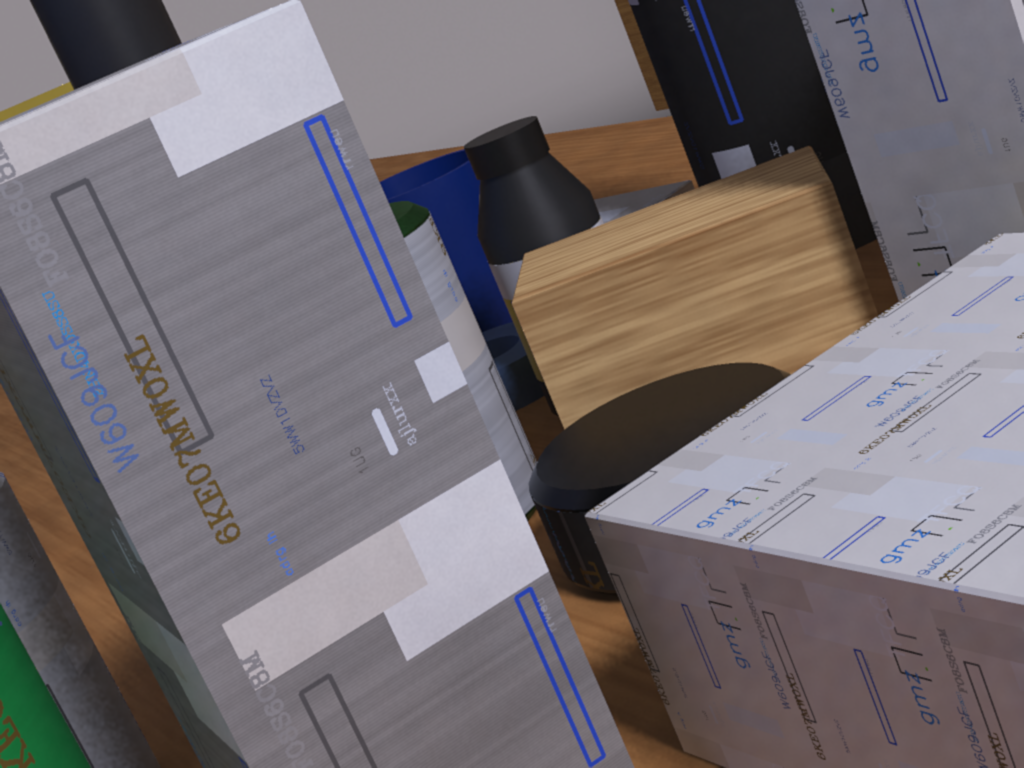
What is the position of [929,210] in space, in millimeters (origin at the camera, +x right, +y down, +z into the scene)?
(124, -52, 476)

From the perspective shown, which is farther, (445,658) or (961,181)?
(961,181)

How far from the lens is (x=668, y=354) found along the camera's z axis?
53.1 centimetres

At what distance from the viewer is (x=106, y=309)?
28.0 centimetres

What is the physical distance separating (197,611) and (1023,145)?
27.1 centimetres

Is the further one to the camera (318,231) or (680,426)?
(680,426)

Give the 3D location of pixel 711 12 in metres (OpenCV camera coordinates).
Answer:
(0.080, -0.150, 0.644)

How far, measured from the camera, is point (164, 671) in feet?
1.107

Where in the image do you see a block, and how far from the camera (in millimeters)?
(695, 286), 523 millimeters

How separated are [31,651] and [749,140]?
0.379m

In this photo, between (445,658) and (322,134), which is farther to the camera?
(445,658)

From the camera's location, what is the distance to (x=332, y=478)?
302 mm

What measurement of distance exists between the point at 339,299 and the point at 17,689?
0.350ft

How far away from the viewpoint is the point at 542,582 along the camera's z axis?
1.067 ft

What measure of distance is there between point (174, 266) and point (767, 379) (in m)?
0.224

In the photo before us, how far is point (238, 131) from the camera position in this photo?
0.946ft

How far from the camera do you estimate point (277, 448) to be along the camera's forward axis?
29.7 centimetres

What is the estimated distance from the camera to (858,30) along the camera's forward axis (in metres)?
0.463
